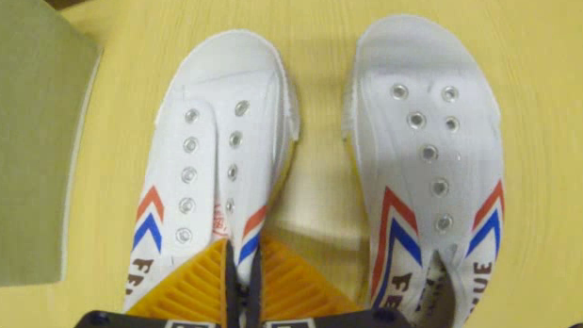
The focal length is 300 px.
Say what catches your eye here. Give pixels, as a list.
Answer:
- wooden table (574, 79)

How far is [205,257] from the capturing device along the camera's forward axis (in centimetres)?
12.9

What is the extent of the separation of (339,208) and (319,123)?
2.64 inches

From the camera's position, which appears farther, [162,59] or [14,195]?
[162,59]

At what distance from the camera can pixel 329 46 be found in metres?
0.218

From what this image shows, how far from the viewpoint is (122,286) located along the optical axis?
192 millimetres

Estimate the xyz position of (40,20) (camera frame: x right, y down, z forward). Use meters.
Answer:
(-0.196, -0.122, 0.149)

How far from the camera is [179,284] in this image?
106 millimetres

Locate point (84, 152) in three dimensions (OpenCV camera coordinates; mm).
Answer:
(-178, -5, 220)

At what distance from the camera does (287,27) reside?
22.6cm

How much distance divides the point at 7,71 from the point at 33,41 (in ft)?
0.127

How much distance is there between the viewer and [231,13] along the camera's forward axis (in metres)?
0.237

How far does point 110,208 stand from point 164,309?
0.153 meters

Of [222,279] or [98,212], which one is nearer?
[222,279]

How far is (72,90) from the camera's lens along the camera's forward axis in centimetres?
20.6

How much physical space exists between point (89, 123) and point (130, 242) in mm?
129

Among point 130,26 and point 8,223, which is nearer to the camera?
point 8,223

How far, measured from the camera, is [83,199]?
0.210 meters
